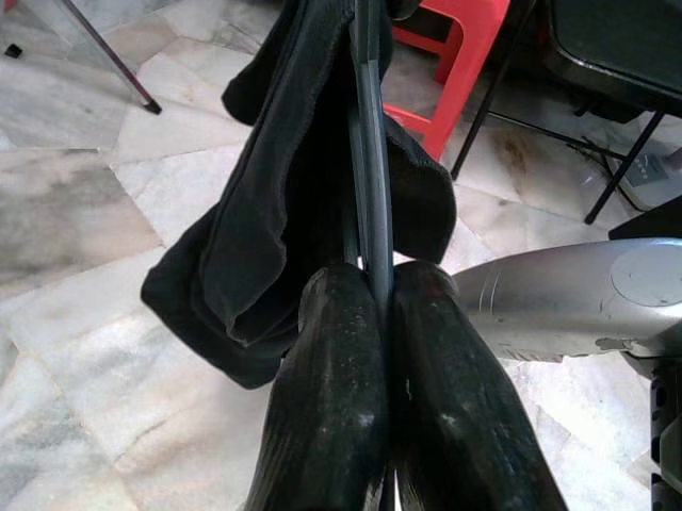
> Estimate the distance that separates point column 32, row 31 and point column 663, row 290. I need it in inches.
55
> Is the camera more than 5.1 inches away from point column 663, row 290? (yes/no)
Yes.
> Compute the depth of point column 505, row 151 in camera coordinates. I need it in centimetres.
122
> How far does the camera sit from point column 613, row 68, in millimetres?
801
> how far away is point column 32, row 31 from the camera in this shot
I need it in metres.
1.07
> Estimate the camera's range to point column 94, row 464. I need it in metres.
0.71
